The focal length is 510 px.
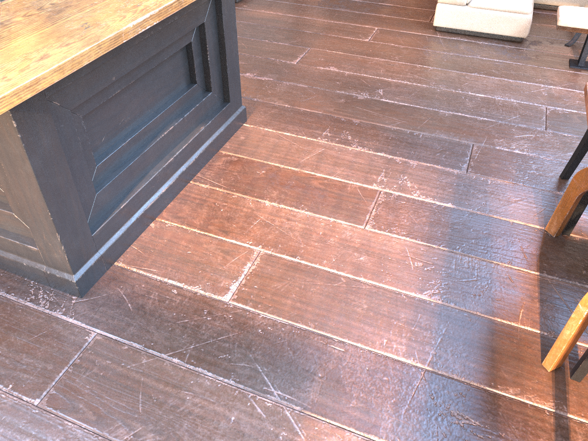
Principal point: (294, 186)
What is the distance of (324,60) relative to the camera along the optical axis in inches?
156

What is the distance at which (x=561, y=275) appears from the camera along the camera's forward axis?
221 centimetres

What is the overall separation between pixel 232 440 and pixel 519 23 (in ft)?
12.7

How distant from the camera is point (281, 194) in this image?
8.70ft

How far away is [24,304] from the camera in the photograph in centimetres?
209

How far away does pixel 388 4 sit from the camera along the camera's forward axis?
5005 mm

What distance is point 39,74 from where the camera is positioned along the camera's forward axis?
1.51 metres

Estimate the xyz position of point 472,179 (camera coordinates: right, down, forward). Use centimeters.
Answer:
(97, -4, 276)

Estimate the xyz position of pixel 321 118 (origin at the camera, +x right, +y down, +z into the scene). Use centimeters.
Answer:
(18, -43, 327)

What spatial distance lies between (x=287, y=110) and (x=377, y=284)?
1543 millimetres

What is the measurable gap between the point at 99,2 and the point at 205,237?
3.62 feet

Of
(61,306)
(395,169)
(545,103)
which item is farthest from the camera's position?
(545,103)

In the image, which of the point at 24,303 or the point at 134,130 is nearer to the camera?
the point at 24,303

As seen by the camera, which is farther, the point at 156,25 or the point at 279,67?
the point at 279,67

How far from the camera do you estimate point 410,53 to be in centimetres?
407

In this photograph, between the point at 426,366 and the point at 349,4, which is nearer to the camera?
the point at 426,366

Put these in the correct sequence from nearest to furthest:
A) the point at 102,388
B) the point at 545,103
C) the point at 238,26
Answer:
1. the point at 102,388
2. the point at 545,103
3. the point at 238,26

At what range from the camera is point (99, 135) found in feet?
7.16

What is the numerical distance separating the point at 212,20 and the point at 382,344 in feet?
5.98

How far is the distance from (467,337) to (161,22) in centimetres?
181

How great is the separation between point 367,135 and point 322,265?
1.12 m

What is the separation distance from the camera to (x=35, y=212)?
6.18 feet

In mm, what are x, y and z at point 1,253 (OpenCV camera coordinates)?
(-1246, 287, 2164)
